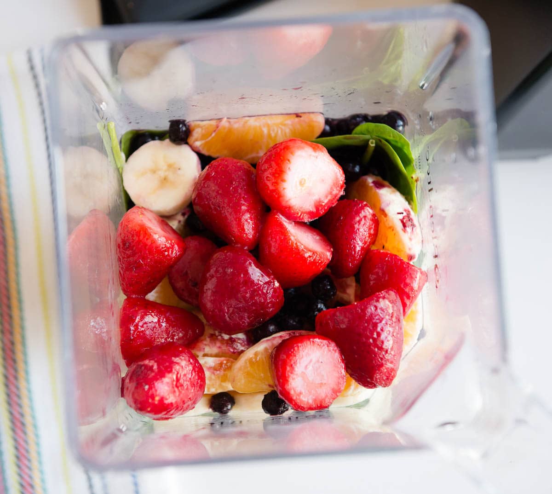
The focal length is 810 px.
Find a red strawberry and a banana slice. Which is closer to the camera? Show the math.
Red strawberry: at (367, 337), depth ≈ 28.6 cm
Banana slice: at (162, 176), depth ≈ 31.9 cm
Compare the depths: 28.6 < 31.9
Answer: red strawberry
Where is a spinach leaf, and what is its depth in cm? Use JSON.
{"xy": [388, 148], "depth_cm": 31.6}
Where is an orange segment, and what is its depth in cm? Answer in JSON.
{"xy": [250, 133], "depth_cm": 32.1}
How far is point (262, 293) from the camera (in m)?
0.292
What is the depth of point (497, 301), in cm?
28.4
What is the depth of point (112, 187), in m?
0.319
